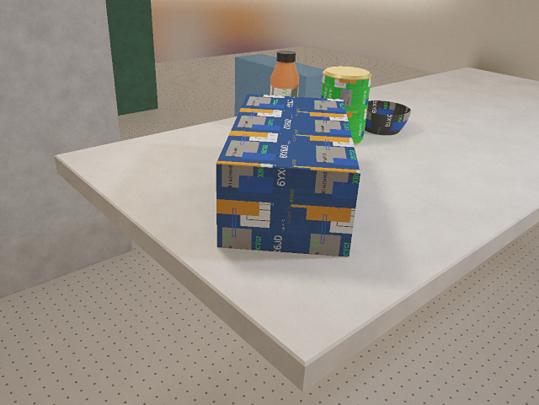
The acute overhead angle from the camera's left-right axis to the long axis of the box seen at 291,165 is 86 degrees.
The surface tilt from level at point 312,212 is 90 degrees.
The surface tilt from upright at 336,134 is 90 degrees.
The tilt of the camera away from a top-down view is 63 degrees.
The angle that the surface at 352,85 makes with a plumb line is 0 degrees.
